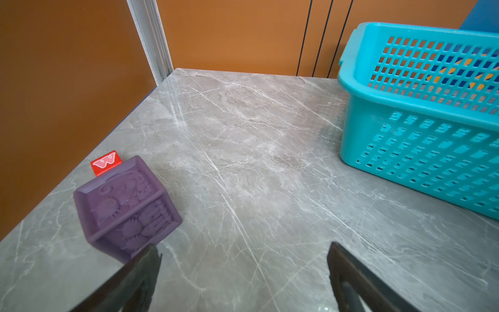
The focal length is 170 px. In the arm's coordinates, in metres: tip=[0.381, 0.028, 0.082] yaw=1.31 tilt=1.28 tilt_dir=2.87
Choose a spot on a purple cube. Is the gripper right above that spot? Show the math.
Purple cube: pixel (126, 208)
Spot straight below the gripper: (243, 283)
Offset right in the image ≈ -0.088 m
Offset up in the image ≈ 0.035 m
Image right, in the arm's axes = (cos(yaw), sin(yaw)) = (cos(1.31), sin(1.31)) = (0.258, 0.966)
Image up, in the arm's axes = (-sin(yaw), cos(yaw)) = (-0.966, 0.258)
Move = offset right · image right + offset up · image up = -0.088 · (0.258, 0.966) + 0.035 · (-0.966, 0.258) = (-0.057, -0.076) m
Goal = tip + move = (0.381, 0.028) + (-0.057, -0.076) = (0.324, -0.048) m
Length of the move = √((-0.057)² + (-0.076)²) = 0.095 m
Lined up (within 0.02 m)? 0.095 ≥ 0.02, so no
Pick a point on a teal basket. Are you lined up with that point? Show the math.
Teal basket: pixel (421, 151)
Spot straight below the gripper: (243, 283)
Offset right in the image ≈ 0.162 m
Offset up in the image ≈ 0.080 m
Image right, in the arm's axes = (cos(yaw), sin(yaw)) = (cos(1.31), sin(1.31)) = (0.258, 0.966)
Image up, in the arm's axes = (-sin(yaw), cos(yaw)) = (-0.966, 0.258)
Move = offset right · image right + offset up · image up = 0.162 · (0.258, 0.966) + 0.080 · (-0.966, 0.258) = (-0.035, 0.177) m
Goal = tip + move = (0.381, 0.028) + (-0.035, 0.177) = (0.346, 0.205) m
Length of the move = √((-0.035)² + 0.177²) = 0.180 m
Lined up (within 0.02 m)? 0.180 ≥ 0.02, so no
